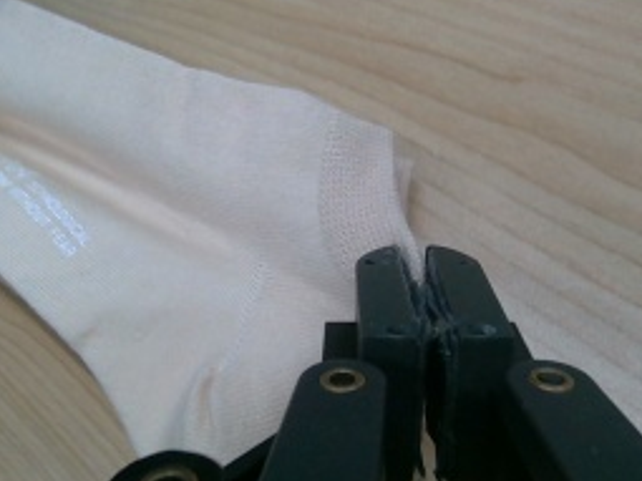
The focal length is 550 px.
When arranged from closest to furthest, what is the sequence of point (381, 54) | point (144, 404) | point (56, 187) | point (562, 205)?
point (144, 404) < point (562, 205) < point (56, 187) < point (381, 54)

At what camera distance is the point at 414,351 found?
0.07 m

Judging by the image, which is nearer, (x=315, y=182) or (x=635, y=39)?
(x=315, y=182)

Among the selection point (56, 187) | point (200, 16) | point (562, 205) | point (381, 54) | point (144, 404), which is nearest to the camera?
point (144, 404)

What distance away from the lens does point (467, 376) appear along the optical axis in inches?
2.86

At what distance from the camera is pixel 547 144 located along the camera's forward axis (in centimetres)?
14.2

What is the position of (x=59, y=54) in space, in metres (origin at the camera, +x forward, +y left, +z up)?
(0.168, 0.076, 0.054)

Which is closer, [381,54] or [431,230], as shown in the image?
[431,230]

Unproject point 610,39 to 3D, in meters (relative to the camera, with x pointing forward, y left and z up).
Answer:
(0.154, -0.084, 0.059)

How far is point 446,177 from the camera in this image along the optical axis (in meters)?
0.14

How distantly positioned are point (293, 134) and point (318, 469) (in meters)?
0.08

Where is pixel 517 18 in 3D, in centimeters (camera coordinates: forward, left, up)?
(16.6, -6.1, 6.8)

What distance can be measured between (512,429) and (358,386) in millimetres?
20

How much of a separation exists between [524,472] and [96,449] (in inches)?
4.24

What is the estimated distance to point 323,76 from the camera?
0.18 m

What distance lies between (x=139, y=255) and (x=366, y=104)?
0.08 m

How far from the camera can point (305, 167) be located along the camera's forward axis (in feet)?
0.38

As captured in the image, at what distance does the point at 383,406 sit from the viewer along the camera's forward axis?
64 mm

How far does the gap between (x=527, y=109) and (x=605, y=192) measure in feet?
0.11

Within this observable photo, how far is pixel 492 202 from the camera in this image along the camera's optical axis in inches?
5.44

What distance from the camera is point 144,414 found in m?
0.11

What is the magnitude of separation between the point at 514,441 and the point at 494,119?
10.7 centimetres

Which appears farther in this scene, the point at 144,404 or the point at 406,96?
the point at 406,96
